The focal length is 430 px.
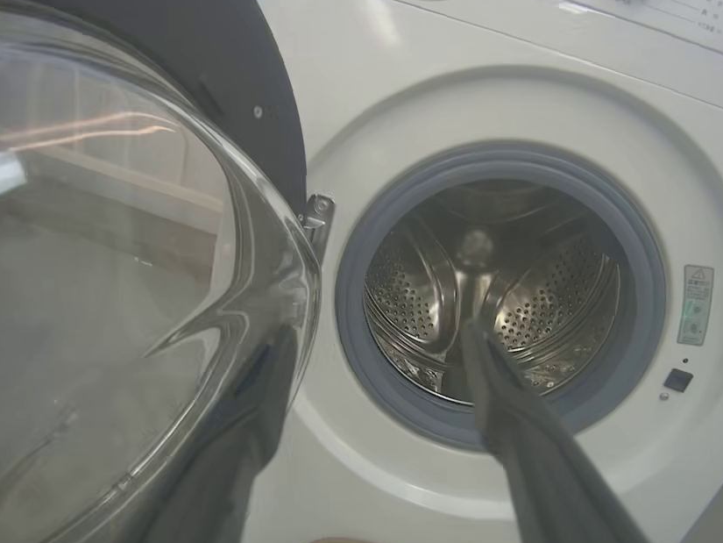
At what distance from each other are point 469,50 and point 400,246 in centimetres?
18.8

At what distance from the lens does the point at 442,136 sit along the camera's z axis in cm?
36.8

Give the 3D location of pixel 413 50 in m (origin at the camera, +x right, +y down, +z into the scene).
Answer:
(0.044, -0.186, 0.354)

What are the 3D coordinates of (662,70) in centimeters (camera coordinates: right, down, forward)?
(24.3, -16.2, 32.2)

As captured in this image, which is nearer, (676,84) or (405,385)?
(676,84)

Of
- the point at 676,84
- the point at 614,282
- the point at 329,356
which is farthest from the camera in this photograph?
the point at 329,356

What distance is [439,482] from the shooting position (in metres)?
0.49

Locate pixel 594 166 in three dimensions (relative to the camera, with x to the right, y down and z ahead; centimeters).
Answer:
(20.1, -9.0, 35.5)

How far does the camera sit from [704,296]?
372 millimetres

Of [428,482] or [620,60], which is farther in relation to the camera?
[428,482]

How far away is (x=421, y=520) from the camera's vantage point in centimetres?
49.0

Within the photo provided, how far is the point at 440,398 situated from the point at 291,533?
0.25m

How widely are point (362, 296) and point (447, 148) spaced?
0.16m

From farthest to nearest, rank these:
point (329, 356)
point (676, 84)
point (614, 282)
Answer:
1. point (329, 356)
2. point (614, 282)
3. point (676, 84)

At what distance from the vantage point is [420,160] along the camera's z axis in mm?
377

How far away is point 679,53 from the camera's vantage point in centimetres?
31.8

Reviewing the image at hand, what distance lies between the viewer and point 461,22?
342 millimetres

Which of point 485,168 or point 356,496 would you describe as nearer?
point 485,168

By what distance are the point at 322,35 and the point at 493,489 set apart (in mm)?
493

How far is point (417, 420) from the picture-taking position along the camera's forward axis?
0.47 m

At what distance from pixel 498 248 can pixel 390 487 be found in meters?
0.29

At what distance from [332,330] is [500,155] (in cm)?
23.5

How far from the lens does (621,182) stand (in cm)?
35.5
